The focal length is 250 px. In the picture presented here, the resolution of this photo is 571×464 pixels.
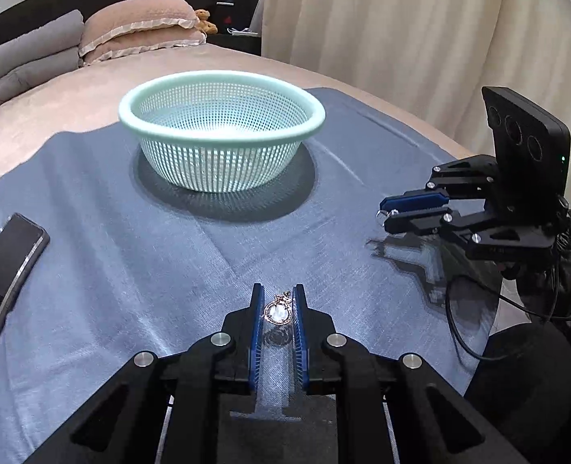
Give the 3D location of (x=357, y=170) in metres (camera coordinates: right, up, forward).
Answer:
(0.091, 0.077, 0.302)

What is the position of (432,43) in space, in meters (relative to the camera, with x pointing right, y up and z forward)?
(0.659, 0.818, 0.709)

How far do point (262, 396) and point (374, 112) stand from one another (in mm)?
563

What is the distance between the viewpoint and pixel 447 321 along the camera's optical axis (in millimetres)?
179

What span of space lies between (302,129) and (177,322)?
0.524 ft

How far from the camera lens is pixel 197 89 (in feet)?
0.867

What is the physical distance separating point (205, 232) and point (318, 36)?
1.453 meters

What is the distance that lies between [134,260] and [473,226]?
9.71 inches

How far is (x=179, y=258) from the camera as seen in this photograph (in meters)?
0.166

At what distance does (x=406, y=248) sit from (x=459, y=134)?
3.383ft

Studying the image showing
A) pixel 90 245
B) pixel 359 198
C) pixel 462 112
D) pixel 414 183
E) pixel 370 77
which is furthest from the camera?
pixel 370 77

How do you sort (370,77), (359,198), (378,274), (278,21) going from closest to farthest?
(378,274), (359,198), (370,77), (278,21)

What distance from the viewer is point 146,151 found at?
17.9 cm

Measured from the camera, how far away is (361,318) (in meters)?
0.165

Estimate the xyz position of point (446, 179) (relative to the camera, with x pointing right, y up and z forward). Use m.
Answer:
(0.147, 0.048, 0.191)

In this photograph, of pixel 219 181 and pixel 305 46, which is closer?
pixel 219 181

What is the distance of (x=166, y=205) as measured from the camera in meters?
0.196

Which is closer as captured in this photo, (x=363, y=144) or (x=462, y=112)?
(x=363, y=144)

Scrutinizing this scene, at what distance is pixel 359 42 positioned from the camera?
3.128ft

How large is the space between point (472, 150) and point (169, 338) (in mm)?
1251

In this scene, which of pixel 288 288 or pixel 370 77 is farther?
pixel 370 77

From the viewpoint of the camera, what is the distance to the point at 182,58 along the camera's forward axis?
66.4 cm

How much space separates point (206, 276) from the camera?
162 millimetres
